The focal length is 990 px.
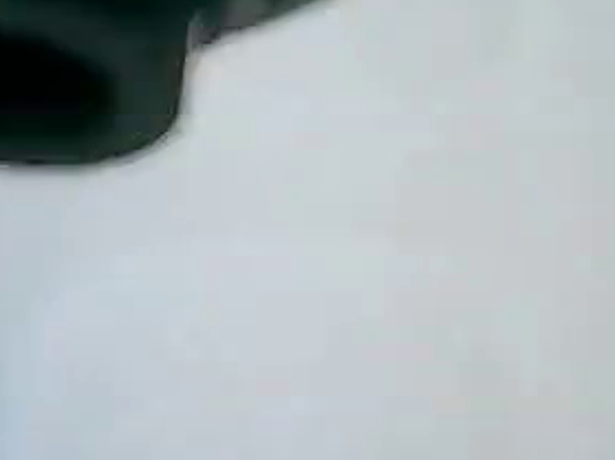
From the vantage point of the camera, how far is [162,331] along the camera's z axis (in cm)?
24.8

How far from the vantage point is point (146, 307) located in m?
0.249

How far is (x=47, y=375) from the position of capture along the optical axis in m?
0.257

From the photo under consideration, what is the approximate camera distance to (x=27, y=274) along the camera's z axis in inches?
10.02
